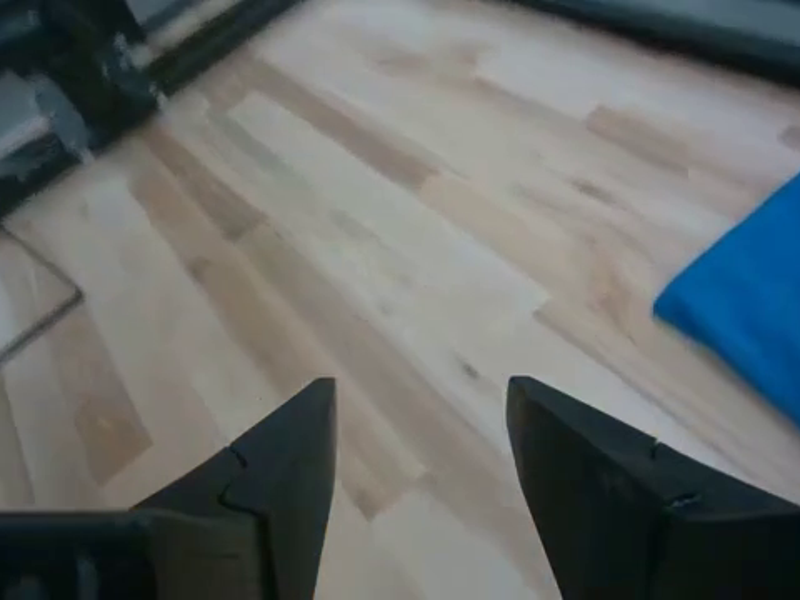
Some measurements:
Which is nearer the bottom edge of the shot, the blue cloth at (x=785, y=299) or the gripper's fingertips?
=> The gripper's fingertips are closer to the bottom edge than the blue cloth at (x=785, y=299).
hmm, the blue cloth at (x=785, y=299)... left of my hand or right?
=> Going by the photo, right.
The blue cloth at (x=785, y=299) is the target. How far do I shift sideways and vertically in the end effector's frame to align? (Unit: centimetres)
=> Move the gripper 20.8 centimetres to the right and 4.2 centimetres down.
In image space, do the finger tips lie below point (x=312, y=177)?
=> Yes.
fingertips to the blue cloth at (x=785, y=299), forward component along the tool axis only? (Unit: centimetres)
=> Roughly 17.0 centimetres ahead of the tips.
